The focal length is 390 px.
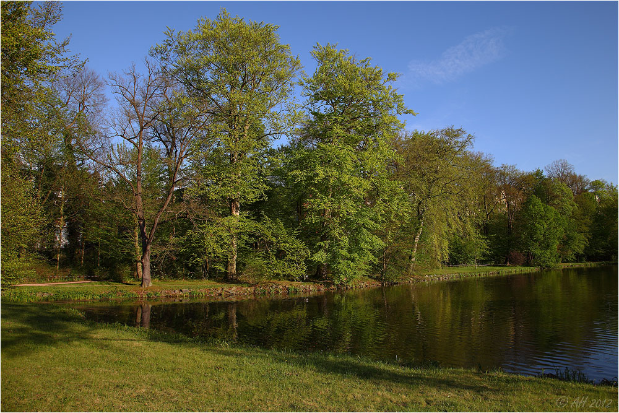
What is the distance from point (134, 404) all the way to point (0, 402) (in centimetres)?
195

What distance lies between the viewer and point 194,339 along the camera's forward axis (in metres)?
11.0

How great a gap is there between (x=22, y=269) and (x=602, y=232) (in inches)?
2476

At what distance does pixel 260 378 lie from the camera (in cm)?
724

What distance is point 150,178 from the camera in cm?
2570

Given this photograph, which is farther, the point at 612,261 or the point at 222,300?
the point at 612,261

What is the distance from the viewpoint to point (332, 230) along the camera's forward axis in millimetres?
26203

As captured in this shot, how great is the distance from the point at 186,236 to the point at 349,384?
733 inches

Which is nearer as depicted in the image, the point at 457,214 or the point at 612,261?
the point at 457,214

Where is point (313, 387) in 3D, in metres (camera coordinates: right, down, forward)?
(0.07, 3.16, 6.76)

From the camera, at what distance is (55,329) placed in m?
10.7

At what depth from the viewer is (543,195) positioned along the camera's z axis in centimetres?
5378

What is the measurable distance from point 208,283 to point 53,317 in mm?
12251

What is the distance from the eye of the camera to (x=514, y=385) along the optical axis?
274 inches

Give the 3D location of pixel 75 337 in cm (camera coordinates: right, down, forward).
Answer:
(-601, 336, 991)

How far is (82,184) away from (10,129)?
17.1m

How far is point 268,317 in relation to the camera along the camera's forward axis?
642 inches

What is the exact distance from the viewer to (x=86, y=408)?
18.6ft

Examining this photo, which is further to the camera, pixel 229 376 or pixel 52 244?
pixel 52 244

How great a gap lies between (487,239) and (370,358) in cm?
4254

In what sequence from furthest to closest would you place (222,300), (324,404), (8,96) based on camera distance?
1. (222,300)
2. (8,96)
3. (324,404)

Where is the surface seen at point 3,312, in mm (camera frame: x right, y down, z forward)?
(-9695, 3353, 12242)

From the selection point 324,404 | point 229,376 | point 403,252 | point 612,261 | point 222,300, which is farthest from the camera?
point 612,261
